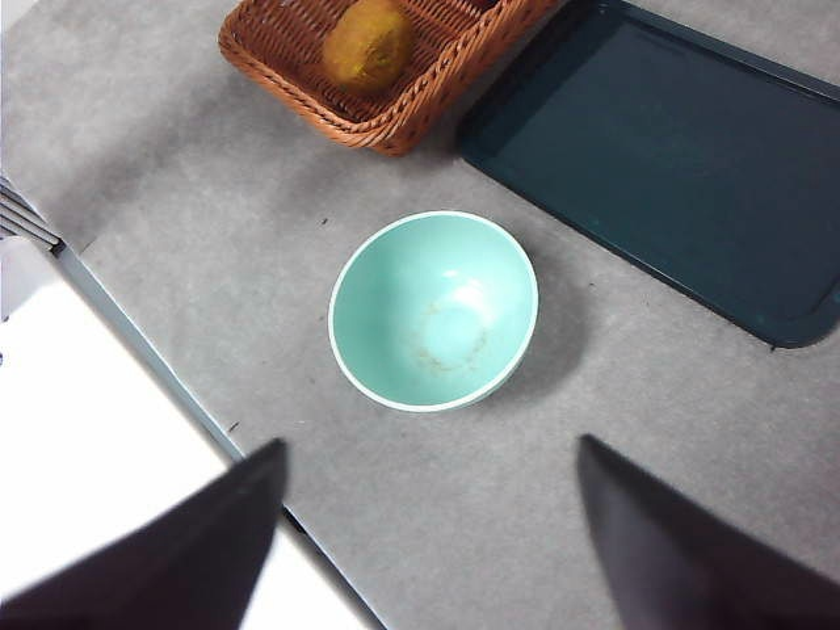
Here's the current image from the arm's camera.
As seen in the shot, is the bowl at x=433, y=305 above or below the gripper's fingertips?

above

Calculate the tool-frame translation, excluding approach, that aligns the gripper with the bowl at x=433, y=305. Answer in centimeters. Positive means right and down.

0.2, 6.2

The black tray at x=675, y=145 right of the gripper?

yes

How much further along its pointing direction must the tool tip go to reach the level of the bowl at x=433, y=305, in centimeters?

25.5

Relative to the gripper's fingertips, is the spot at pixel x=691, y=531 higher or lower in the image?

lower

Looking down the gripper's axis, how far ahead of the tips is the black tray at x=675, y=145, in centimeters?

28.8

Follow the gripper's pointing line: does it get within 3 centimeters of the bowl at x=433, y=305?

no

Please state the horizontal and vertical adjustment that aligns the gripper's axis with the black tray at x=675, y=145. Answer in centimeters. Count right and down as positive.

15.6, -3.5

